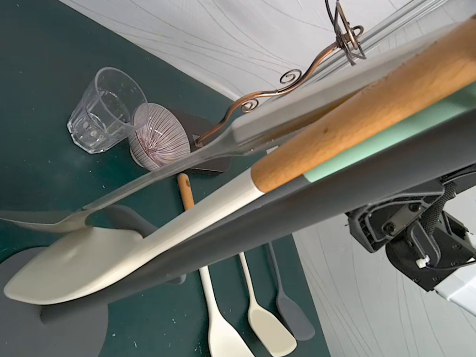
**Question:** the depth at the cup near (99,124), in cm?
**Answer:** That's 41.6cm.

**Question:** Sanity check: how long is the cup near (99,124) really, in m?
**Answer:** It measures roughly 0.112m.

